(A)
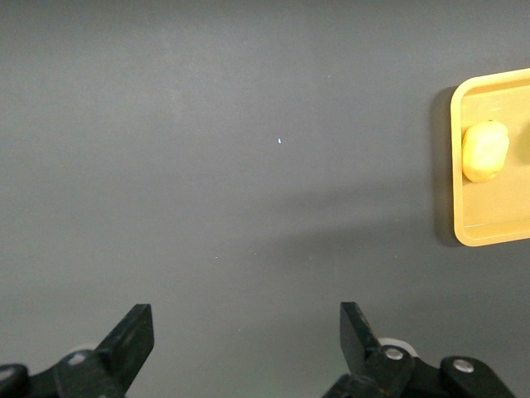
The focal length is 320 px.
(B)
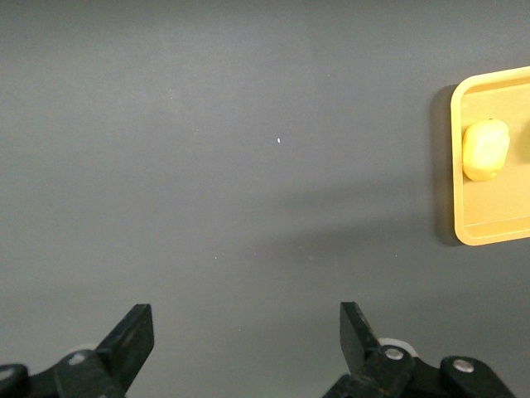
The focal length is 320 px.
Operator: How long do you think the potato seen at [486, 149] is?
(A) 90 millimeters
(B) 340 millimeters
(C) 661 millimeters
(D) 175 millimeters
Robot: A
